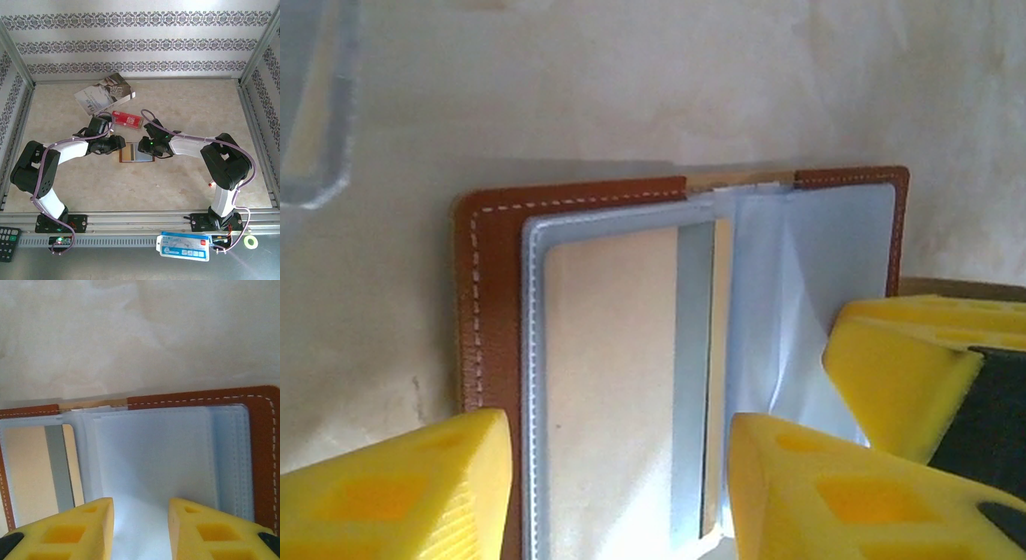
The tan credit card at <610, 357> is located 3.1cm from the end effector's fingertips.
